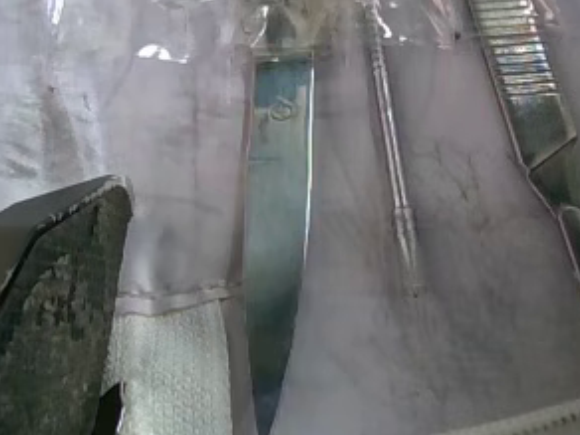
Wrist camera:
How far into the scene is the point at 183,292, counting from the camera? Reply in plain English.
The distance from the camera to the point at 183,292 is 10.0 cm.
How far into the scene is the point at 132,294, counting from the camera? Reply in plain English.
The distance from the camera to the point at 132,294 is 10.0 cm.
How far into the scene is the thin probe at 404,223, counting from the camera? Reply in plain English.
The distance from the camera to the thin probe at 404,223 is 10.3 cm.
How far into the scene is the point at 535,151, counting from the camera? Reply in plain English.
The distance from the camera to the point at 535,151 is 10.6 cm.
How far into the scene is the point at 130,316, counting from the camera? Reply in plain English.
The distance from the camera to the point at 130,316 is 9.9 cm.
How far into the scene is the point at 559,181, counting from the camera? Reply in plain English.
The distance from the camera to the point at 559,181 is 10.4 cm.
